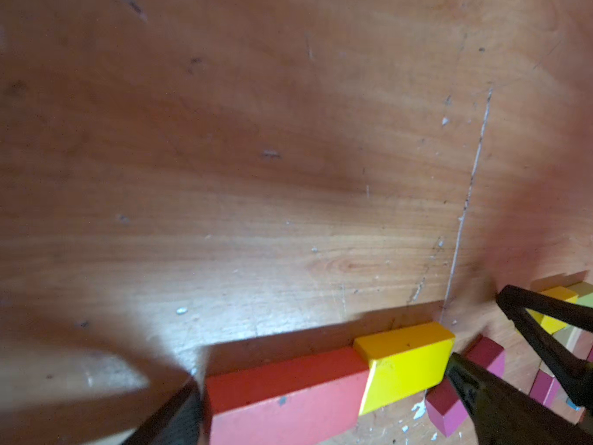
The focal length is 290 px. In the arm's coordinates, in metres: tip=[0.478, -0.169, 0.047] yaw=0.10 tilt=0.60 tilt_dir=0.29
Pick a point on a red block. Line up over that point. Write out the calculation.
Red block: pixel (280, 406)
Going straight down, the gripper lands at: (315, 371)
Gap right in the image: about -0.015 m
Gap up in the image: about -0.003 m
Image right, in the arm's axes = (cos(yaw), sin(yaw)) = (cos(0.10), sin(0.10)) = (0.995, 0.100)
Image up, in the arm's axes = (-sin(yaw), cos(yaw)) = (-0.100, 0.995)
Move = gap right * image right + gap up * image up = -0.015 * (0.995, 0.100) + (-0.003) * (-0.100, 0.995) = (-0.015, -0.004) m
Target = tip + move = (0.478, -0.169) + (-0.015, -0.004) = (0.463, -0.173) m
Length of the move = sqrt((-0.015)^2 + (-0.004)^2) = 0.016 m
Lined up before moving (within 0.02 m)? 0.016 < 0.02, so yes
